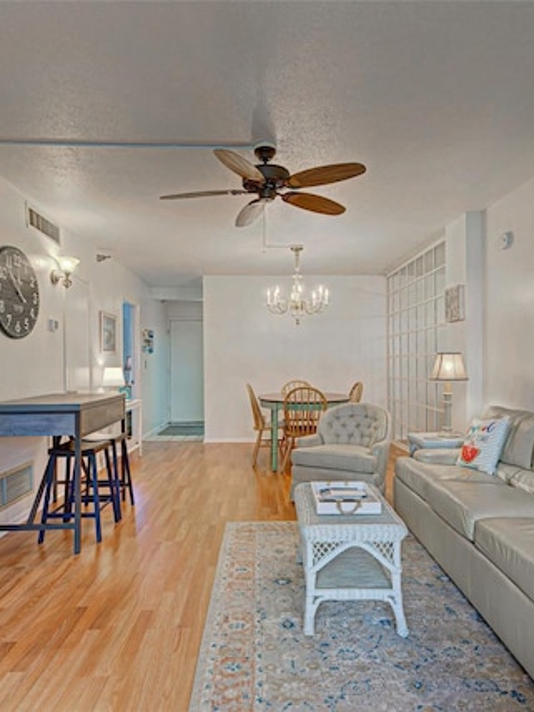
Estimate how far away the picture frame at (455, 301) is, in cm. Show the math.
Endpoints: (454, 285), (454, 323)
True size ≈ 36.4 cm
Apparent size = 323 − 285 = 38 px
Focal length ≈ 500 px
Distance from the camera = focal length × true size / apparent size = 500 × 36.4 / 38 = 478.9 cm
